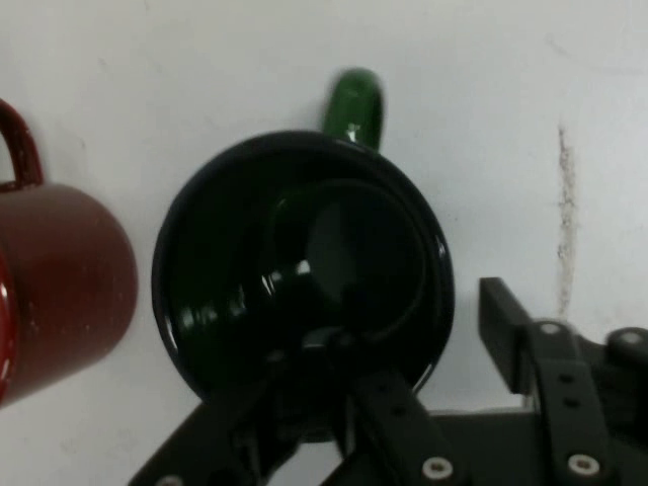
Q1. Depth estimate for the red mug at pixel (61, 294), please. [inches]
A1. Its depth is about 8.5 in.

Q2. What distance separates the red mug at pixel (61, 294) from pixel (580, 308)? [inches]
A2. I'd say 7.5 in.

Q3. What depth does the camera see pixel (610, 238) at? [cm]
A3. Maybe 23.2 cm.

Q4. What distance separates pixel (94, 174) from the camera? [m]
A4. Roughly 0.268 m.

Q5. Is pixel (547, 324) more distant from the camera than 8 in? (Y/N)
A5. N

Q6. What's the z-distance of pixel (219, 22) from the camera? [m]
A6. It's roughly 0.252 m from the lens.

